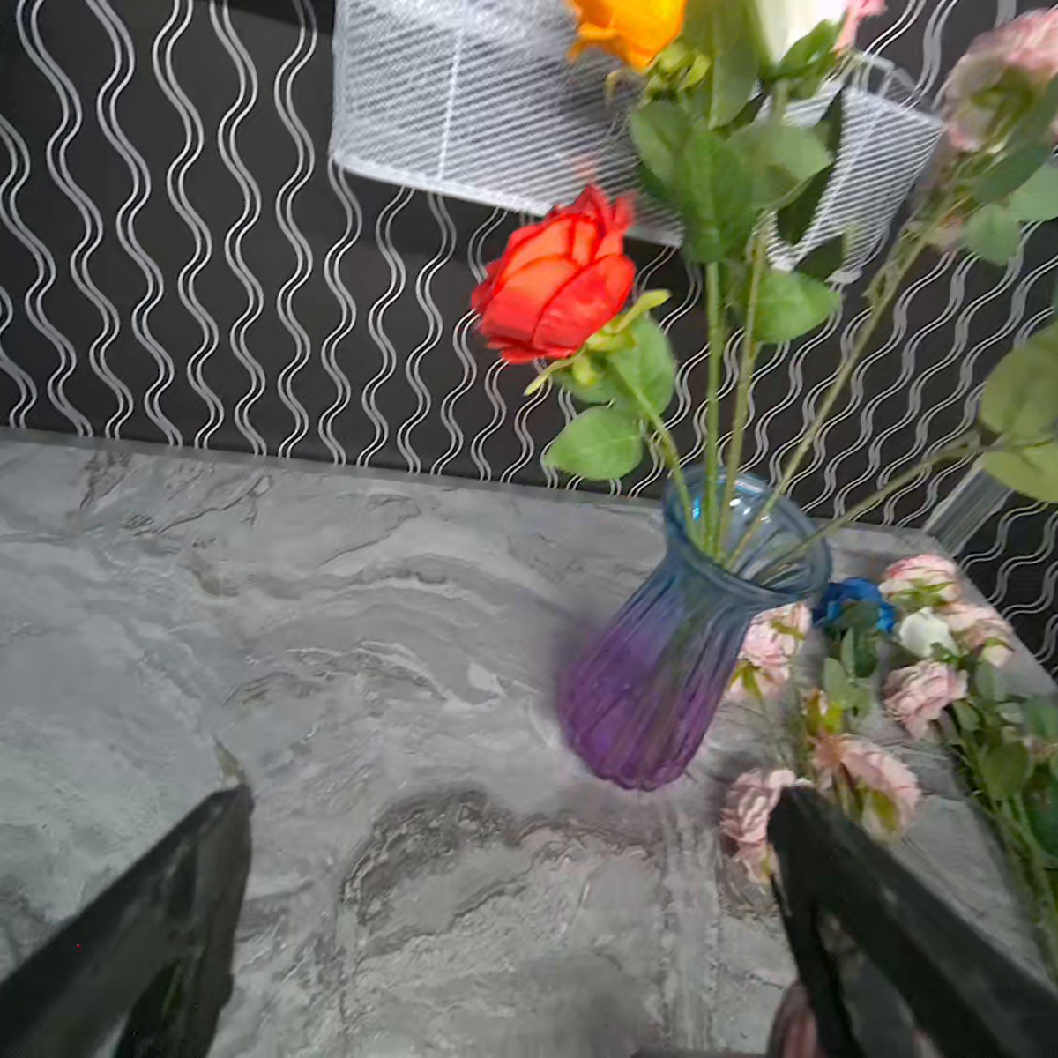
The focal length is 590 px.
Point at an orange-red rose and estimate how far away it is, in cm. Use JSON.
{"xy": [558, 284], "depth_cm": 24.6}
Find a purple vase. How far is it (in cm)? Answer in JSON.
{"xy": [651, 674], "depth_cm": 38.5}
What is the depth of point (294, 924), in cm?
34.0
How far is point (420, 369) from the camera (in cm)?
61.5
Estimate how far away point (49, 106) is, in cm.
44.9
